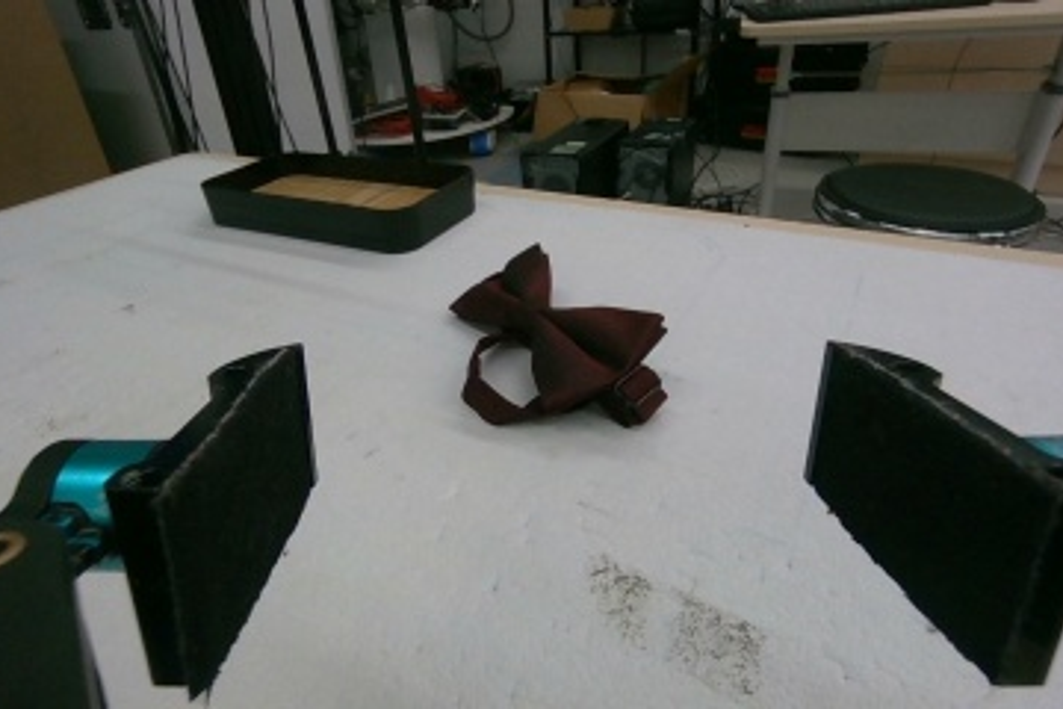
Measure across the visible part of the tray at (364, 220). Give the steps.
True span ≈ 20.0 cm
Edges: (204, 192), (469, 211)
Span in pixels = √((469 - 204)² + (211 - 192)²) = 266 px
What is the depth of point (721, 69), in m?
2.597
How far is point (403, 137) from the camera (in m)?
3.020
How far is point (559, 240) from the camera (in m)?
0.413
